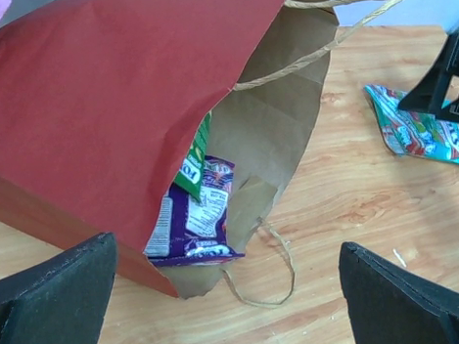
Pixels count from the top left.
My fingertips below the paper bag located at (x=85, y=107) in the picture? Yes
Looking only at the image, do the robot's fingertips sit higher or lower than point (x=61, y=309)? Higher
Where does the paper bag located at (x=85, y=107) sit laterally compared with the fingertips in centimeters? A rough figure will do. Left: 10 centimeters
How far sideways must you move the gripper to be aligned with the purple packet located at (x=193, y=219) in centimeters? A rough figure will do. Left: 4 centimeters
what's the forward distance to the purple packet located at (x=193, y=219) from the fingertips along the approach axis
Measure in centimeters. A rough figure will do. 15 centimeters
